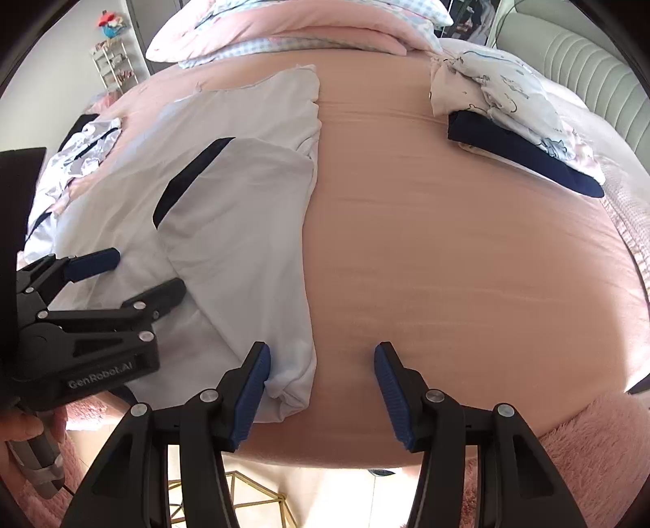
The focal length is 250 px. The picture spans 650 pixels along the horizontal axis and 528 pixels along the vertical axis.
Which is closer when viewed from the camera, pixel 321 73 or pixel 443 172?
pixel 443 172

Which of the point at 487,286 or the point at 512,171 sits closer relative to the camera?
the point at 487,286

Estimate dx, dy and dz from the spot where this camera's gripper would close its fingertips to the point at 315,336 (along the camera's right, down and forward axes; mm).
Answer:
(-6, -8, 2)

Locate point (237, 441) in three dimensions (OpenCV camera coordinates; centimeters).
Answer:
(-2.6, 4.9, 6.2)

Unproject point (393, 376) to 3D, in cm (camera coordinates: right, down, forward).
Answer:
(2.6, 3.6, 8.8)

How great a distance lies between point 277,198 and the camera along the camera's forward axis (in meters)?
0.16

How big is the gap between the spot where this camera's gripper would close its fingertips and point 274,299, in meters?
0.04

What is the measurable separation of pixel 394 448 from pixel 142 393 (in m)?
0.15

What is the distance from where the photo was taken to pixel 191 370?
0.399 ft

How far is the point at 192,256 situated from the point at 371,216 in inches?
4.82

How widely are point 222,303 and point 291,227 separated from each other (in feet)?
0.20

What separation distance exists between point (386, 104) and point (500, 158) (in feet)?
0.52

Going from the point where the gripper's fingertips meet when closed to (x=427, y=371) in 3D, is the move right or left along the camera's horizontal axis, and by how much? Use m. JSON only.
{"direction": "right", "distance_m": 0.053}

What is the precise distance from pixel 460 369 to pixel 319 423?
0.08 m

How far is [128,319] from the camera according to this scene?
9.6 cm

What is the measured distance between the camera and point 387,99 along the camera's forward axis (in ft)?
0.87

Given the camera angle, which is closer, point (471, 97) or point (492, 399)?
point (492, 399)

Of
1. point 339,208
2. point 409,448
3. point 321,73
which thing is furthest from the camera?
point 321,73

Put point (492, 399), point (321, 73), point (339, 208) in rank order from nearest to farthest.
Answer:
point (492, 399), point (339, 208), point (321, 73)

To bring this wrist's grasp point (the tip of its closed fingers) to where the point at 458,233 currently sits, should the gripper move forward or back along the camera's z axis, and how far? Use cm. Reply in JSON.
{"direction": "forward", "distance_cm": 2.6}

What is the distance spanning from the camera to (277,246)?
143mm

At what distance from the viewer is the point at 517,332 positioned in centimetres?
12.0

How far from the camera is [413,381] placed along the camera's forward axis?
8.4cm

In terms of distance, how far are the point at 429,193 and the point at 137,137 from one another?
47.0 cm

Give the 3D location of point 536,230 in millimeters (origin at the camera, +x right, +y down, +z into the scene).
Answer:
(181, -44, 153)

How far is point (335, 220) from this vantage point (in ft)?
0.54

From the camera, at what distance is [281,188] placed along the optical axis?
0.16 m
